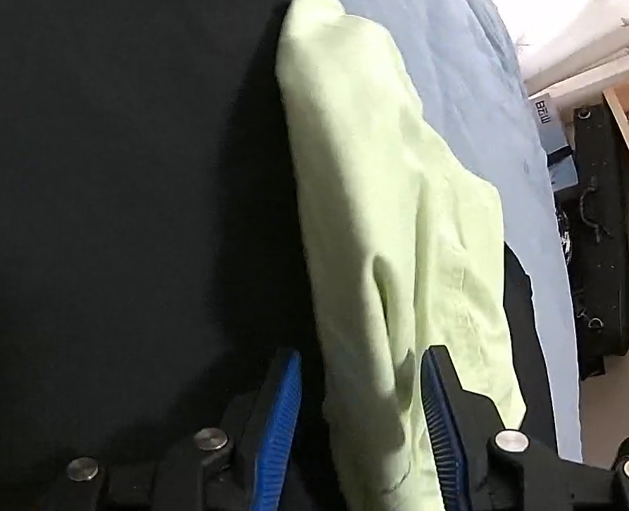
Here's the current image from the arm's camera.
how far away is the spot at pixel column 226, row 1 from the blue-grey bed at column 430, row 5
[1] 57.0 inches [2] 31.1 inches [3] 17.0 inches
[3]
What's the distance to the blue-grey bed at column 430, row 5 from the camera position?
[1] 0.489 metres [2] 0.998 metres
[1]
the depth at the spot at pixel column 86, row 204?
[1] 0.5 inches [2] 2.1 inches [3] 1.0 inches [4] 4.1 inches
[4]
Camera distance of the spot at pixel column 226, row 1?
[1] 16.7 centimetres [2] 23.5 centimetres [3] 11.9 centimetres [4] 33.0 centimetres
[1]
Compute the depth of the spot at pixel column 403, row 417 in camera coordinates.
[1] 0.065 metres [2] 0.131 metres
[2]
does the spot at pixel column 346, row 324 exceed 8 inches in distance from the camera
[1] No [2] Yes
[1]
